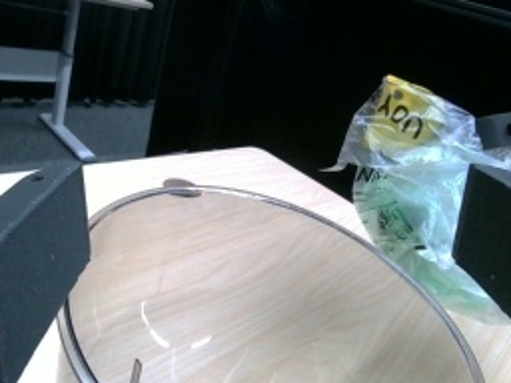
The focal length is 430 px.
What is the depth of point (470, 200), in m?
0.103
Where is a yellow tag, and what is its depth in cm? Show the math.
Location: (408, 120)
Edges: (375, 110), (436, 129)
Size in the image = √((436 - 375)² + (129 - 110)²) = 64 px
True size ≈ 4.3 cm
Depth = focal length × true size / size in the image = 430 × 4.3 / 64 = 28.9 cm
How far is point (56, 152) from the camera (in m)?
1.985
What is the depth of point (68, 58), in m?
2.073
